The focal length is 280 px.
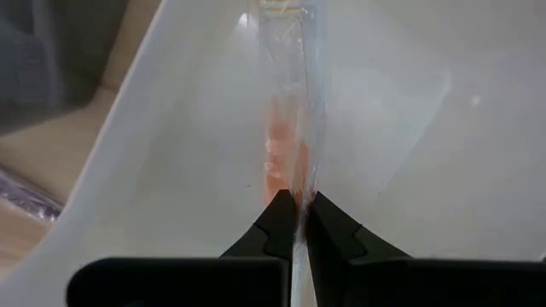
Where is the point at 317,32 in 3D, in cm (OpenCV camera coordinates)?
(2.2, -6.1, 13.8)

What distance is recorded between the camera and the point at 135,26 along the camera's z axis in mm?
135

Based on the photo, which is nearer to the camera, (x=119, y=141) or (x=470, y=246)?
(x=119, y=141)

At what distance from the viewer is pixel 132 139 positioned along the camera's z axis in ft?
0.488

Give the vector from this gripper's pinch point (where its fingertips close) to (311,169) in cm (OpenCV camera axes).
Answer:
(1.1, -1.0, 4.2)

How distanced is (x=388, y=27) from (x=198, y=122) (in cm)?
10.9

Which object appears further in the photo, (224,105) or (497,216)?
(497,216)

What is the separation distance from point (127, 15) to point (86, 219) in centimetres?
11.4

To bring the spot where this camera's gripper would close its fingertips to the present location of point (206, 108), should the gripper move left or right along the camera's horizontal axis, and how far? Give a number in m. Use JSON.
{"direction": "left", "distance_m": 0.045}

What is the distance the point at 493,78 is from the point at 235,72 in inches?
5.46

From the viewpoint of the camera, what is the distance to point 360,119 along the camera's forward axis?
149mm

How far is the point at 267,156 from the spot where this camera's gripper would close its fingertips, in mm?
47

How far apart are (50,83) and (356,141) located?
0.161 meters

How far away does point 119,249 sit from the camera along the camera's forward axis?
0.164 meters

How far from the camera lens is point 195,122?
0.147 metres

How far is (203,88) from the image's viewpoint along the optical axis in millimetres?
143

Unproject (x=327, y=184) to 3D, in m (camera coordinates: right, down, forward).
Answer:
(0.030, 0.017, 0.155)

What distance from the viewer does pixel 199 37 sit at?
13.7cm

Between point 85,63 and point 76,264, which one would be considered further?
point 76,264

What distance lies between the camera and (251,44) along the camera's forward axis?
138 mm

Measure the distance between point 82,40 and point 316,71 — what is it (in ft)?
0.382

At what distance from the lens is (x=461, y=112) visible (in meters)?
0.152

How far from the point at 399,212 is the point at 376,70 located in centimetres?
8.5

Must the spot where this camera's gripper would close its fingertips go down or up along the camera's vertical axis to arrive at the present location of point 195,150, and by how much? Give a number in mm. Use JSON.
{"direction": "up", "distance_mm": 21}

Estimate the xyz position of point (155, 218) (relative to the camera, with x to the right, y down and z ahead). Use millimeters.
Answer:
(-68, 37, 161)
